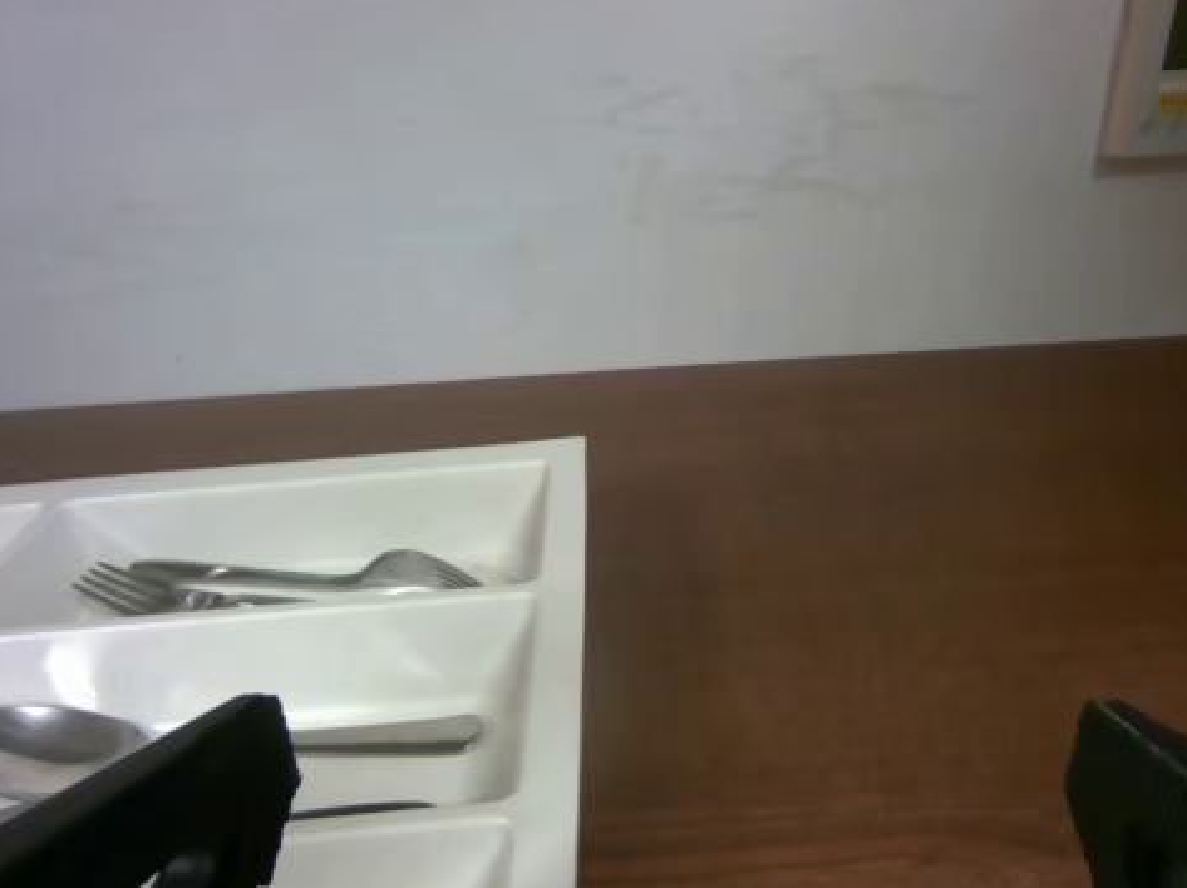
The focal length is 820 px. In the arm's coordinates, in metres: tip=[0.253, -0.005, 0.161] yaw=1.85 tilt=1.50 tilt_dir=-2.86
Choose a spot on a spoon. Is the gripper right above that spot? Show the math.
Spoon: at (21, 751)
Where the gripper would land: below the picture
Error right in the picture ≈ -0.248 m
Error up in the picture ≈ 0.138 m
Picture right, in the arm's axes = (cos(yaw), sin(yaw)) = (cos(1.85), sin(1.85)) = (-0.276, 0.961)
Picture up, in the arm's axes = (-sin(yaw), cos(yaw)) = (-0.961, -0.276)
Move = error right × picture right + error up × picture up = -0.248 × (-0.276, 0.961) + 0.138 × (-0.961, -0.276) = (-0.064, -0.276) m
Target = tip + move = (0.253, -0.005) + (-0.064, -0.276) = (0.189, -0.281) m
Length of the move = √((-0.064)² + (-0.276)²) = 0.283 m
Lined up (within 0.02 m)? 0.283 ≥ 0.02, so no
